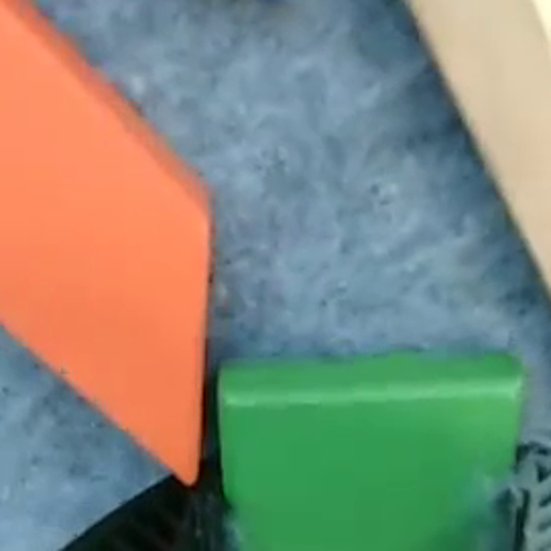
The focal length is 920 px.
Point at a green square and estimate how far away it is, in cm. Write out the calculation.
Pixel: (362, 464)
Edge pixels: (226, 495), (505, 481)
Size in the image = √((505 − 226)² + (495 − 481)²) = 279 px
Physical size ≈ 3.2 cm
Depth = focal length × physical size / size in the image = 920 × 3.2 / 279 = 10.6 cm
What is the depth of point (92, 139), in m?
0.09
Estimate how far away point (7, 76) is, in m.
0.08
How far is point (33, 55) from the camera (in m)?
0.08
